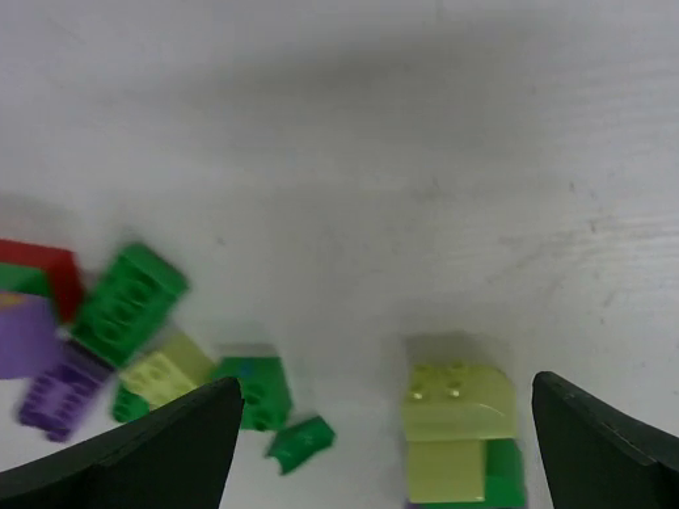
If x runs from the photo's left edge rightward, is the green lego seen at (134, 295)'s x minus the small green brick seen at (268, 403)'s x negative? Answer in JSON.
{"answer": "yes"}
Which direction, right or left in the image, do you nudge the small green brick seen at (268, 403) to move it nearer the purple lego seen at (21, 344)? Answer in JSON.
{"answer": "left"}
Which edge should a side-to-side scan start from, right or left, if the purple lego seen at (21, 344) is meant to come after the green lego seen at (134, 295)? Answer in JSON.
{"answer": "right"}
